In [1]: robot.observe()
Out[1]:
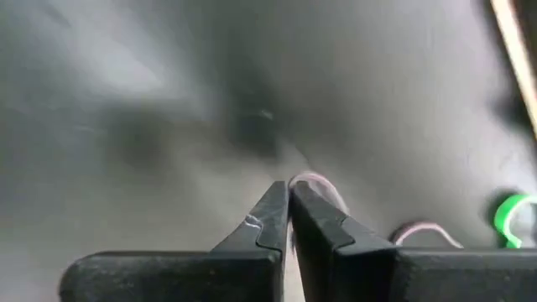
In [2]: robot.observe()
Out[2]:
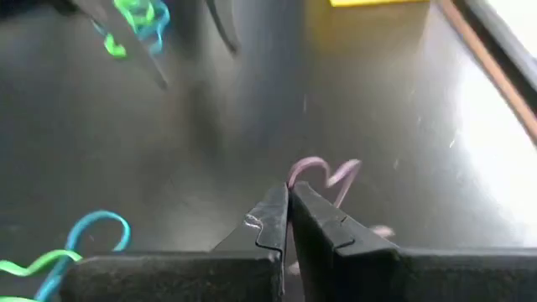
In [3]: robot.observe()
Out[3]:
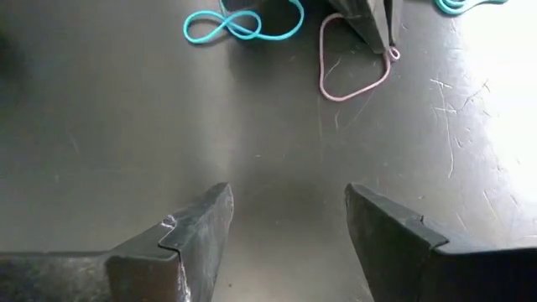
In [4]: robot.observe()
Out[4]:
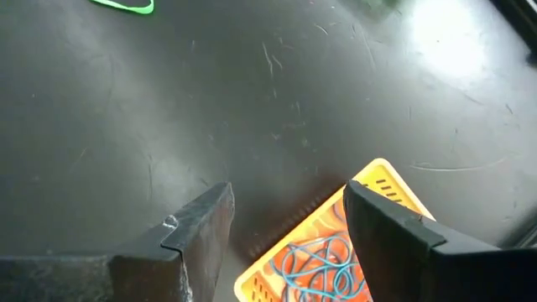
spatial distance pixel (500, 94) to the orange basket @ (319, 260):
29.2 centimetres
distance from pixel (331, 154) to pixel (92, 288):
26.4 centimetres
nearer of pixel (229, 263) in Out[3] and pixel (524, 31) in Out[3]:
pixel (229, 263) in Out[3]
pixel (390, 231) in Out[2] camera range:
18.1 centimetres
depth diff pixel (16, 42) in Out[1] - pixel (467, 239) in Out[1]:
-5.7 centimetres
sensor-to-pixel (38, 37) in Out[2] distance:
29.2 centimetres
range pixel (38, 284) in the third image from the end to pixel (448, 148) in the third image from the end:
30.0 centimetres
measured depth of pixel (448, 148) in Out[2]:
21.4 centimetres
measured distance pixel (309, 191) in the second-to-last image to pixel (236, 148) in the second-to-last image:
6.2 centimetres
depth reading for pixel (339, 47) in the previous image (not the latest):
21.8 centimetres
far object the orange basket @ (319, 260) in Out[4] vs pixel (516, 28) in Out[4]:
pixel (516, 28) in Out[4]
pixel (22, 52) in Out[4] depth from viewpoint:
27.0 centimetres
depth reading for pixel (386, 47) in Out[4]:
31.6 centimetres
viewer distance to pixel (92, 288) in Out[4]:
3.4 centimetres
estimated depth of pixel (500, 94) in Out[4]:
31.9 centimetres
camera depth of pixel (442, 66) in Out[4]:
31.9 centimetres
